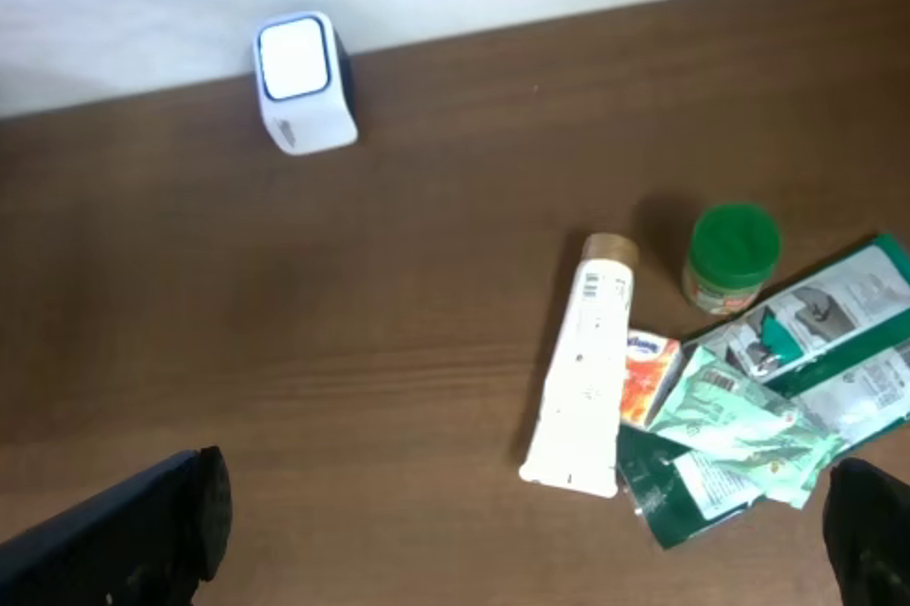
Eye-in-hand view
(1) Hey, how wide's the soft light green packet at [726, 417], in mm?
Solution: about 66 millimeters
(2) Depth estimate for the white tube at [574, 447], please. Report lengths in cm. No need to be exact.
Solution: about 47 centimeters
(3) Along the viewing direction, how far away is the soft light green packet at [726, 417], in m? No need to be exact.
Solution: about 0.45 meters
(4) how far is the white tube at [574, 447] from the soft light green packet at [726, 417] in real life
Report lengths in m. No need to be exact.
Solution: about 0.12 meters
